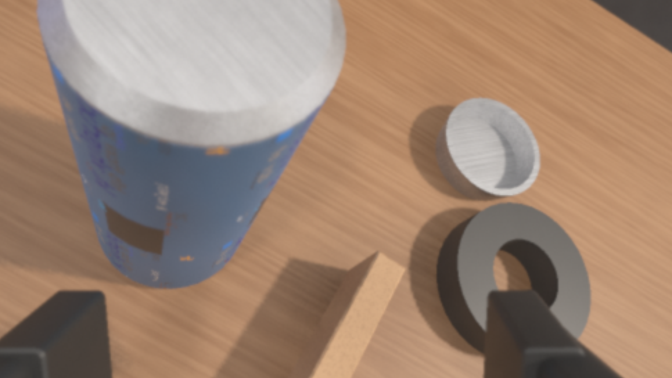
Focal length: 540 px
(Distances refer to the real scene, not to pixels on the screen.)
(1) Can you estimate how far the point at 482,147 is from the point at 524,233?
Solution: about 2.0 in
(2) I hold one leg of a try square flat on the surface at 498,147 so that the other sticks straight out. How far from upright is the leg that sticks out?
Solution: about 0°
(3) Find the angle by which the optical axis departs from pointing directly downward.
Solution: about 27°
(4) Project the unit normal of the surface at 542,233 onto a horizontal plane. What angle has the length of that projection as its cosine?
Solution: about 90°
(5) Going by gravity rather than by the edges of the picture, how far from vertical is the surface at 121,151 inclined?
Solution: about 0°
